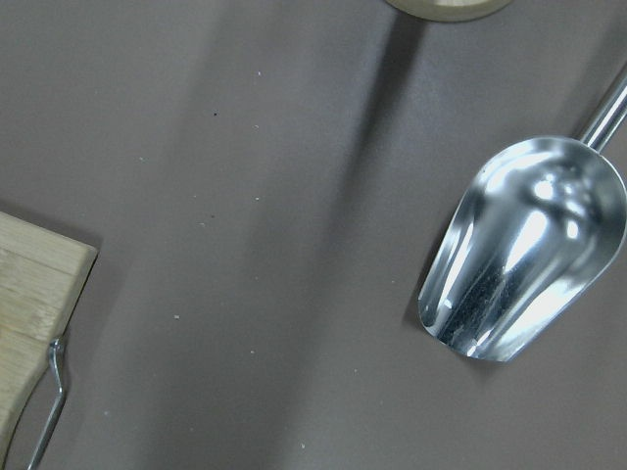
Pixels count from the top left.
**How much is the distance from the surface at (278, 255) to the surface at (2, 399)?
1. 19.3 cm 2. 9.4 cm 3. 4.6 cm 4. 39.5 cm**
1

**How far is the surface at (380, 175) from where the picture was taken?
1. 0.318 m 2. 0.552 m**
1

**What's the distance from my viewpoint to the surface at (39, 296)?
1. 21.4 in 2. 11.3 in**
2

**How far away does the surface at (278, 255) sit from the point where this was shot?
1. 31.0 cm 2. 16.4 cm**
1

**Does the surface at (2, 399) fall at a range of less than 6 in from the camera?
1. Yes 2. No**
2

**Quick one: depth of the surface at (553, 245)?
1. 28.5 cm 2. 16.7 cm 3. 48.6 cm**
1

